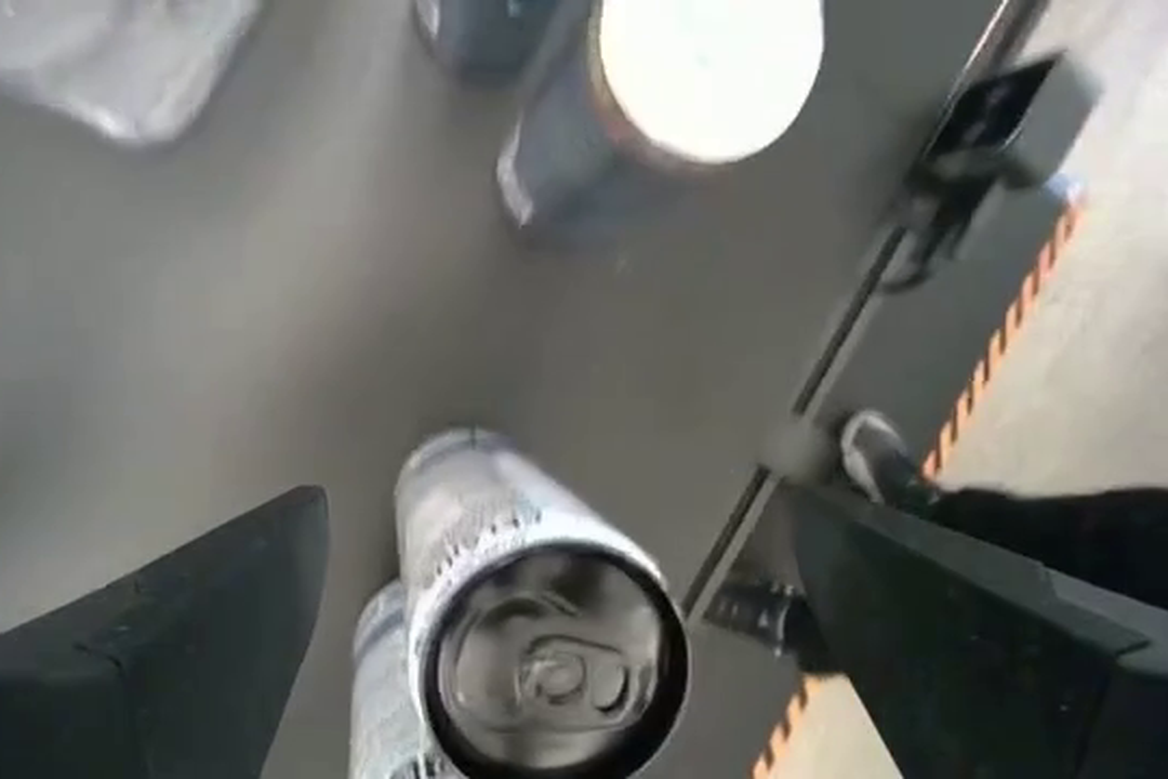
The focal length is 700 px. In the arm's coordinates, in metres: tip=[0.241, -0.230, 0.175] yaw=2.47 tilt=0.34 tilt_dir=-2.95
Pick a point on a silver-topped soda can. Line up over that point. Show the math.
Silver-topped soda can: pixel (671, 89)
Spot straight below the gripper: (421, 403)
Error right in the picture ≈ 0.039 m
Error up in the picture ≈ 0.081 m
Picture right, in the arm's axes = (cos(yaw), sin(yaw)) = (cos(2.47), sin(2.47)) = (-0.783, 0.622)
Picture up, in the arm's axes = (-sin(yaw), cos(yaw)) = (-0.622, -0.783)
Move = error right × picture right + error up × picture up = 0.039 × (-0.783, 0.622) + 0.081 × (-0.622, -0.783) = (-0.081, -0.039) m
New position = tip + move = (0.241, -0.230) + (-0.081, -0.039) = (0.160, -0.269) m
Distance to move = √((-0.081)² + (-0.039)²) = 0.090 m
Lined up before moving (within 0.02 m)? 0.090 ≥ 0.02, so no
